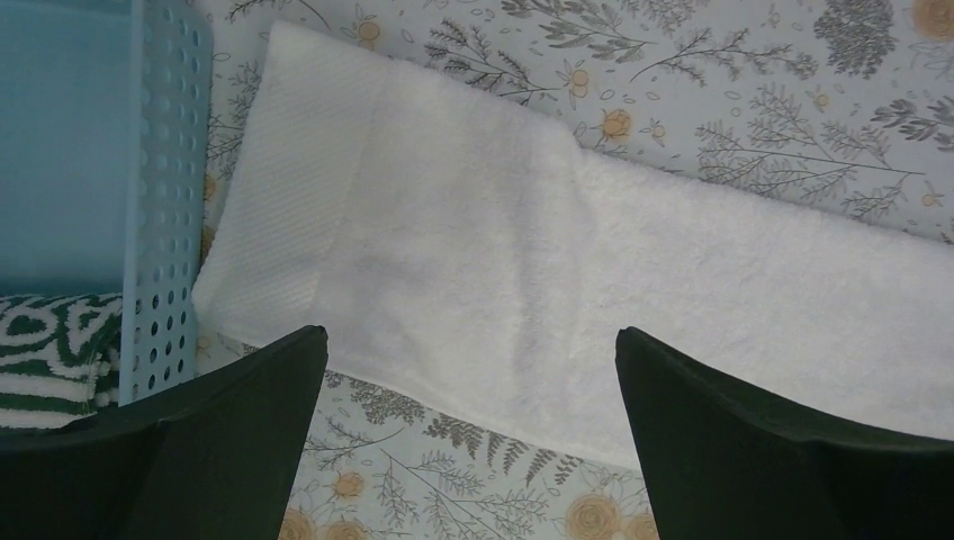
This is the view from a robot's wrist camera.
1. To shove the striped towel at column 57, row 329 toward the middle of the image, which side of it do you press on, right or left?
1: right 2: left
2
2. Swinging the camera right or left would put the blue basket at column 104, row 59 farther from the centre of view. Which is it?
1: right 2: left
1
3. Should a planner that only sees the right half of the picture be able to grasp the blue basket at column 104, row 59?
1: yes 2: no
2
